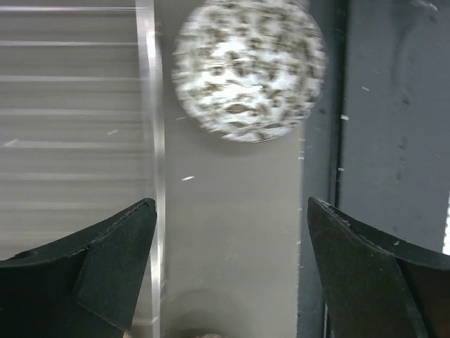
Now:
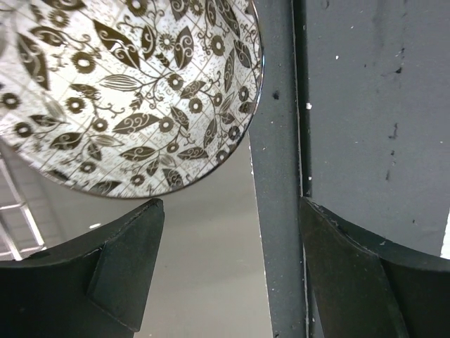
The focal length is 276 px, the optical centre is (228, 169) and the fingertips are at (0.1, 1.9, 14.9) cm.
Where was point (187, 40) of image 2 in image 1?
[280, 66]
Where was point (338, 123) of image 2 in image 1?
[364, 132]
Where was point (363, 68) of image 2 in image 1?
[381, 98]
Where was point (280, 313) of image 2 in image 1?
[304, 292]
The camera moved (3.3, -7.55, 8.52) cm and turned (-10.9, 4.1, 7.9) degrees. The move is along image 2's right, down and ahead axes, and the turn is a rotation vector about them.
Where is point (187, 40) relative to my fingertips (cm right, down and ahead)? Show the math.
In image 1: (280, 66)
Lens distortion: small
Corrected for the turn = (280, 66) rotated by (10.9, -4.1, -7.9) degrees = (244, -3)
Parallax in x = 244 − 187 = 57 px
Pixels from centre = 244 − 228 = 16 px
Depth = (focal length × move right − pixels from centre × move ahead) ÷ parallax = (276 × 3.3 − 16 × 8.52) ÷ 57 = (910.8 − 136.32) ÷ 57 = 774.48 ÷ 57 = 13.6 cm
Right of the camera = (x − centre x) × depth ÷ focal length = (187 − 228) × 13.6 ÷ 276 = -2.0 cm
Down from the camera = (y − centre y) × depth ÷ focal length = (40 − 169) × 13.6 ÷ 276 = -6.4 cm
Offset = (right, down, depth) − fingertips = (-2.0, -6.4, 13.6) − (0.1, 1.9, 14.9) = (-2.1, -8.3, -1.3) cm
Between the fingers? no
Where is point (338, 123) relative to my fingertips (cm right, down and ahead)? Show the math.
In image 1: (364, 132)
Lens distortion: small
Corrected for the turn = (364, 132) rotated by (10.9, -4.1, -7.9) degrees = (336, 61)
Parallax in y = 61 − 123 = -62 px
Pixels from centre = 61 − 169 = -108 px
Depth = (focal length × move down − pixels from centre × move ahead) ÷ parallax = (276 × (-7.55) − (-108) × 8.52) ÷ (-62) = (-2083.8 − (-920.16)) ÷ (-62) = -1163.64 ÷ (-62) = 18.8 cm
Right of the camera = (x − centre x) × depth ÷ focal length = (338 − 228) × 18.8 ÷ 276 = 7.5 cm
Down from the camera = (y − centre y) × depth ÷ focal length = (123 − 169) × 18.8 ÷ 276 = -3.1 cm
Offset = (right, down, depth) − fingertips = (7.5, -3.1, 18.8) − (0.1, 1.9, 14.9) = (7.4, -5.0, 3.9) cm
Between the fingers? no
